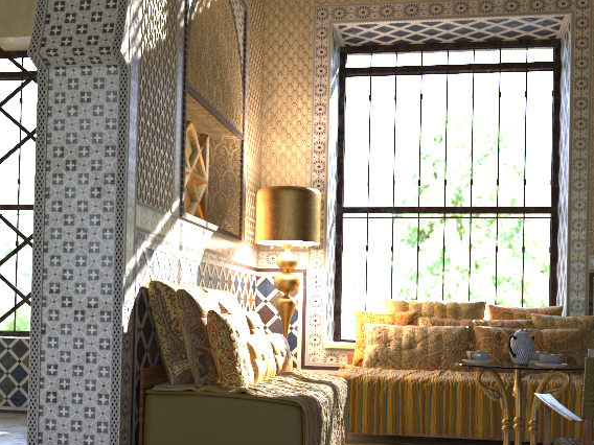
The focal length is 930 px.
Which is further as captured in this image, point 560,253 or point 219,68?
point 560,253

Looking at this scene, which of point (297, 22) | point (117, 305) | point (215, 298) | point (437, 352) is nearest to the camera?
point (117, 305)

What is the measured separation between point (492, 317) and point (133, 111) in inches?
222

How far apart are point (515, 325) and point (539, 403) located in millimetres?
2873

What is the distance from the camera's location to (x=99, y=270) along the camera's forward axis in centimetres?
658

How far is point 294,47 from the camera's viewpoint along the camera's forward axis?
1173 centimetres

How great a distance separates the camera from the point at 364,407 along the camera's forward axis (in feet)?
32.1

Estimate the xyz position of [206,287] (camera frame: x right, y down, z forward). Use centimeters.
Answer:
(-88, 64, 900)

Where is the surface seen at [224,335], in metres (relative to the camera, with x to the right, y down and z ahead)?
(-0.55, 0.86, 6.92)

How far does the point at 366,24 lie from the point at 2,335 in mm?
6397

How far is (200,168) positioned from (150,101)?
2.60 meters

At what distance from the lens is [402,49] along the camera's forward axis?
12.5 m

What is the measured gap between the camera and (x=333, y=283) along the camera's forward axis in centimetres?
1207

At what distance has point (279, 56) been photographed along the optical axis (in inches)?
463

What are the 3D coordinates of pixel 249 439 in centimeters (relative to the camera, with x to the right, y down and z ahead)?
(-35, 158, 665)

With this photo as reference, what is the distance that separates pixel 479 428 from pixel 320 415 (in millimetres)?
3043

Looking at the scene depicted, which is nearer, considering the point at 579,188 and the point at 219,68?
the point at 219,68

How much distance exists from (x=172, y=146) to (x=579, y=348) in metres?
5.16

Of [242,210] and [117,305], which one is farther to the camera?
[242,210]

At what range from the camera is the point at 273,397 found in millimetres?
6666

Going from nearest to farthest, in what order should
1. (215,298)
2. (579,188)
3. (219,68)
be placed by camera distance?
(215,298), (219,68), (579,188)

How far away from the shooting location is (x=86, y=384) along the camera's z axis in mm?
6500

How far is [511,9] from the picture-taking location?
37.3 feet
